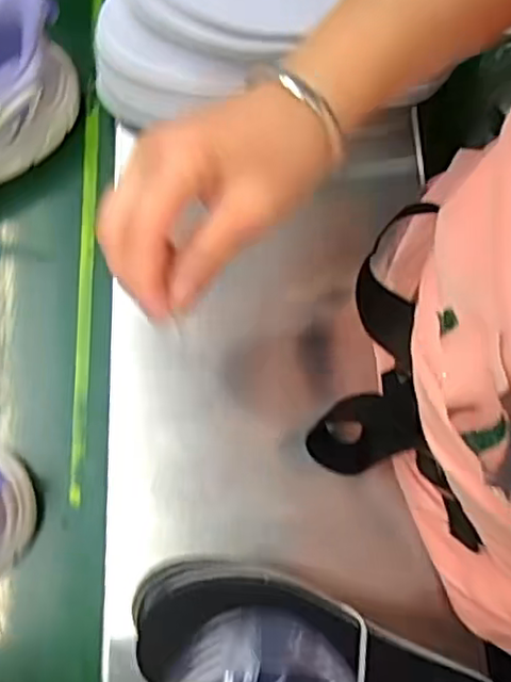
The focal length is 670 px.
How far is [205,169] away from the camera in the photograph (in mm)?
245

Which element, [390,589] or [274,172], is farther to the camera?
[390,589]

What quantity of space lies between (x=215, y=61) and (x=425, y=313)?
0.23 meters

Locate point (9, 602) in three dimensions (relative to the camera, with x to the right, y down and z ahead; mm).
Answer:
(-168, 175, 450)

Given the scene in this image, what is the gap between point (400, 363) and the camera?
1.346 ft

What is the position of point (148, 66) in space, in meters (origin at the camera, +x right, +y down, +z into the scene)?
(-0.077, -0.195, 0.457)

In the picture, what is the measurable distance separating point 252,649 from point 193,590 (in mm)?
43

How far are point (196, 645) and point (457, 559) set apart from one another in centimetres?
16.5

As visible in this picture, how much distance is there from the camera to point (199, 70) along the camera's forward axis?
0.45 metres

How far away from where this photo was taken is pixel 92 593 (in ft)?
1.56

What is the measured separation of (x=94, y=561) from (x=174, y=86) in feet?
1.12

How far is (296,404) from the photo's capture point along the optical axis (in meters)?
0.60

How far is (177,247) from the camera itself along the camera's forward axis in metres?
0.25

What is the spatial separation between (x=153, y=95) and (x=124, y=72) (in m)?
0.03

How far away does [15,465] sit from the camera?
0.45 meters

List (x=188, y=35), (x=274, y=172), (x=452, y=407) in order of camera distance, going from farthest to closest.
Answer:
1. (x=188, y=35)
2. (x=452, y=407)
3. (x=274, y=172)

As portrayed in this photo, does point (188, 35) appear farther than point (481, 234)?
Yes

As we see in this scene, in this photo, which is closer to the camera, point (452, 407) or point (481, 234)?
point (481, 234)

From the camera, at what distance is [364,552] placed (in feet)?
2.00

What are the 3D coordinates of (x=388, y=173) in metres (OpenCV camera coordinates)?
(0.110, -0.147, 0.594)

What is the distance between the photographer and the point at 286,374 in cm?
61.4

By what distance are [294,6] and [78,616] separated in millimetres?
438

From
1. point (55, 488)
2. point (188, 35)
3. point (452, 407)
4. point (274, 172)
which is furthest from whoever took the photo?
point (55, 488)
